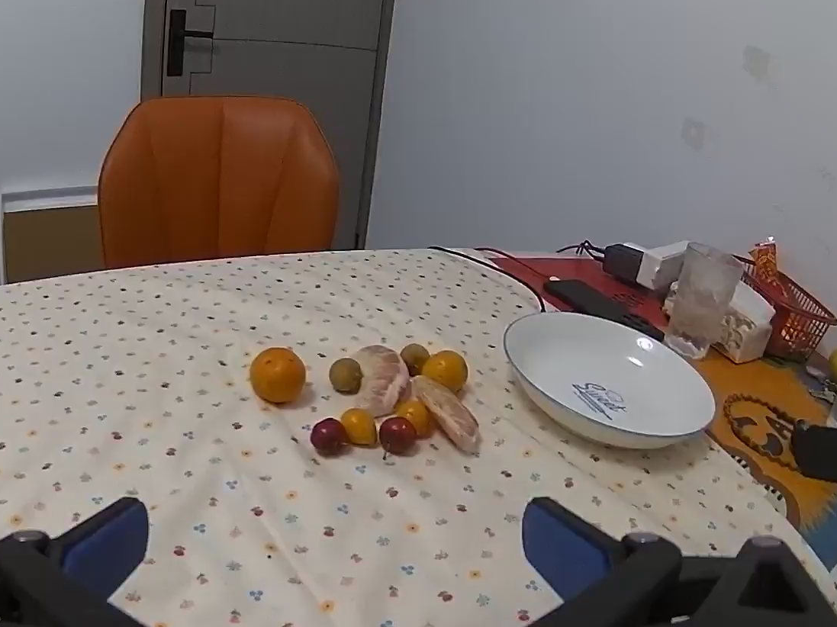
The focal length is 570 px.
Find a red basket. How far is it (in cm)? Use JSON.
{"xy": [800, 317], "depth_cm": 59.3}
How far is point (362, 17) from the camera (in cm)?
180.4
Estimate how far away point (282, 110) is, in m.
1.097
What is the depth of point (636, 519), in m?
0.341
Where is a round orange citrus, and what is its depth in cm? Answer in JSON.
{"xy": [278, 376], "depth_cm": 42.1}
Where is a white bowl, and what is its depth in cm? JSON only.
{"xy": [610, 383], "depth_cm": 50.0}
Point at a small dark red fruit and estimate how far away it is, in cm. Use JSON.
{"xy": [329, 438], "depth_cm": 38.3}
